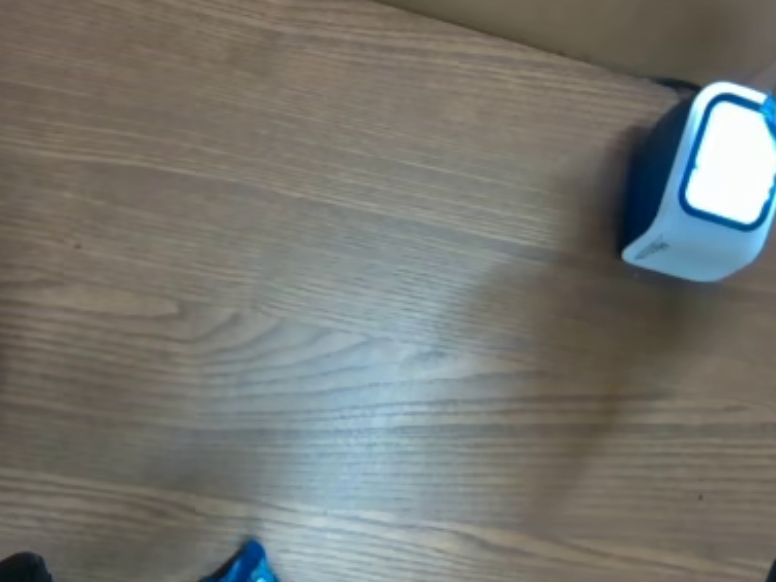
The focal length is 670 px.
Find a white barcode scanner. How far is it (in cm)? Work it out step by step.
Location: (707, 179)
Edge pixels: (681, 275), (730, 82)
Size in the image = √((730 - 681)² + (275 - 82)²) = 199 px
Actual size ≈ 13.8 cm
Depth = focal length × actual size / size in the image = 670 × 13.8 / 199 = 46.5 cm
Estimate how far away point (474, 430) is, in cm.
48.1
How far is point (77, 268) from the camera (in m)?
0.433
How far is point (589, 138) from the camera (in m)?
0.526
